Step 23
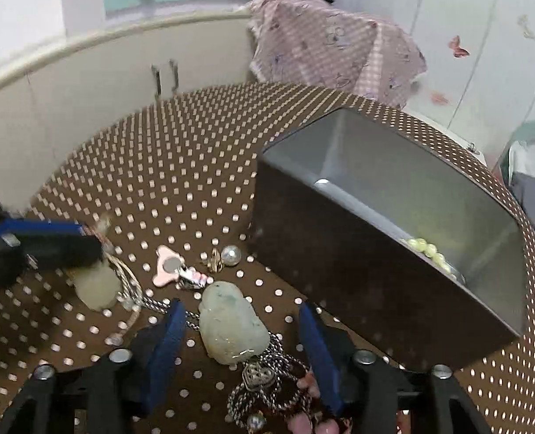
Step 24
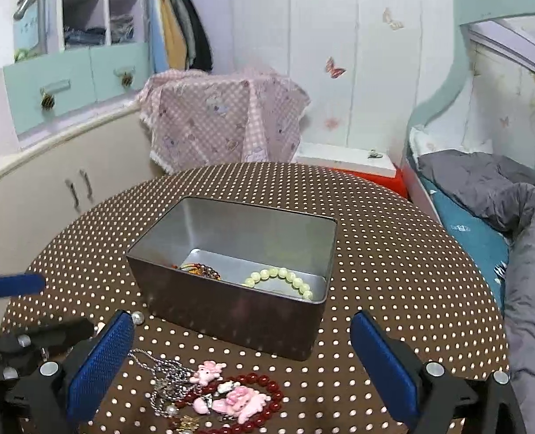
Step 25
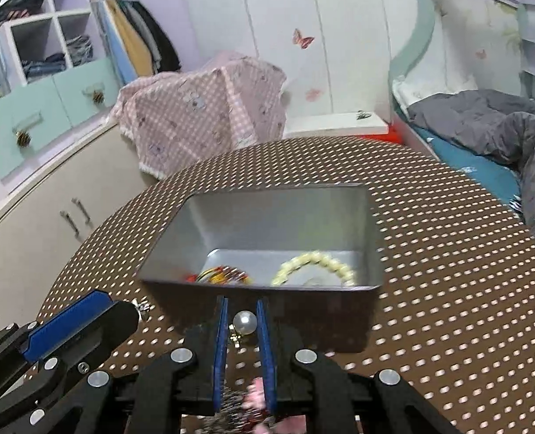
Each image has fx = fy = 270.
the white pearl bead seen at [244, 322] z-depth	4.4 in
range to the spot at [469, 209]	9.4 in
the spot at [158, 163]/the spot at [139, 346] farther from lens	The spot at [158, 163]
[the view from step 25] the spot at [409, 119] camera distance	47.6 in
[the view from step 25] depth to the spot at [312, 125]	56.1 in
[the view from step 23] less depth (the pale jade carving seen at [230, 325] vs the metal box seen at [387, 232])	The metal box
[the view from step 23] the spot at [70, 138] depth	20.9 in
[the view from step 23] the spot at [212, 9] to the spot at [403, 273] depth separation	26.1 in
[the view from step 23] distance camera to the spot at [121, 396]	2.0 in
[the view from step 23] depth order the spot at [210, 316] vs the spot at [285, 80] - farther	The spot at [285, 80]
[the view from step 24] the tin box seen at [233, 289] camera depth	6.2 in
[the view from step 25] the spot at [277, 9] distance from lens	47.5 in
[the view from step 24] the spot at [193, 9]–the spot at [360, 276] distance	62.9 in
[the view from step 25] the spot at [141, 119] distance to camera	37.6 in
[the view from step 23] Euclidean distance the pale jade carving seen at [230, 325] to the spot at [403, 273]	3.1 in
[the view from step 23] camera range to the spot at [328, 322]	5.4 in
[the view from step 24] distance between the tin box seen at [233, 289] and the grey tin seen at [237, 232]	4.0 in
